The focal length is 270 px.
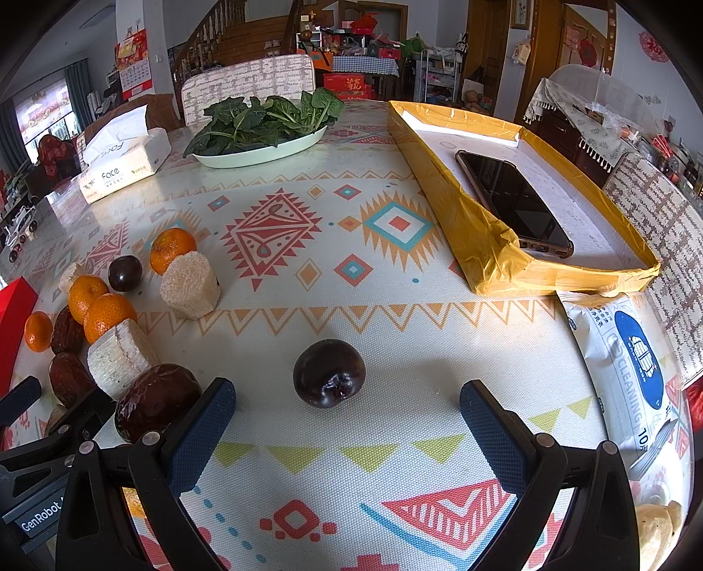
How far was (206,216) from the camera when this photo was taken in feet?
0.640

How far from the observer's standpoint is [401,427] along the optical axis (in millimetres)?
104

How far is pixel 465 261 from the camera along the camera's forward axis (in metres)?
0.147

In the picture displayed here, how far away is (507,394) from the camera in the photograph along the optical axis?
11.0 centimetres

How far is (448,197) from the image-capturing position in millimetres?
151

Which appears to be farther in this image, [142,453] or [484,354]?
[484,354]

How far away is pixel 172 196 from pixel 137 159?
0.397ft

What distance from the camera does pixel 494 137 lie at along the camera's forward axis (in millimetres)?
314

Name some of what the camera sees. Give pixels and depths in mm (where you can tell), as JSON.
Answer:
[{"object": "dark plum", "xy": [330, 374], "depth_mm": 97}, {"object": "yellow tray", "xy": [475, 237], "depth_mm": 133}, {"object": "date", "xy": [154, 402], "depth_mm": 81}, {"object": "black phone", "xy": [514, 202], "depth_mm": 189}, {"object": "wipes pack", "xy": [624, 365]}]

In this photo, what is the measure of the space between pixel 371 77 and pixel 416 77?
0.933 m

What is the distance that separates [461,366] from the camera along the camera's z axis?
12.0 centimetres

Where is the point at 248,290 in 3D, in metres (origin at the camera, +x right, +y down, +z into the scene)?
(-0.057, -0.007, 0.148)

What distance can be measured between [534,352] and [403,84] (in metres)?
3.997

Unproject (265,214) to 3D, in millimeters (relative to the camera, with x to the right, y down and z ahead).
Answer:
(-62, -68, 192)

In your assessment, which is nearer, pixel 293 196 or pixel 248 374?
pixel 248 374

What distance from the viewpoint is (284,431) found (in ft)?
0.339

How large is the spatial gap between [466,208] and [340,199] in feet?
0.341

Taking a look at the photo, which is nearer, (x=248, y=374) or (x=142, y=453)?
(x=142, y=453)
